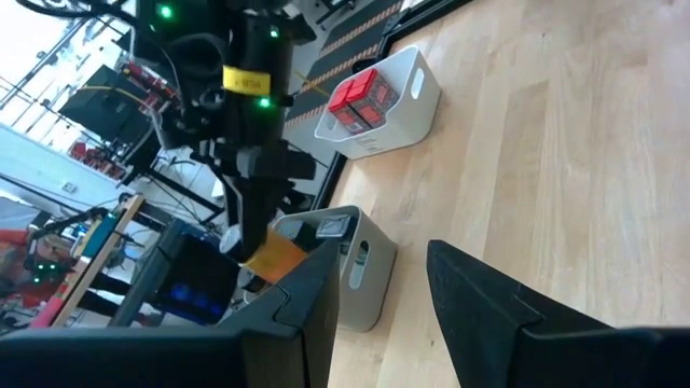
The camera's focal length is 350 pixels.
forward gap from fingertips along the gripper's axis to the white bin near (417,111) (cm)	43
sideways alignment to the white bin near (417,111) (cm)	9 right
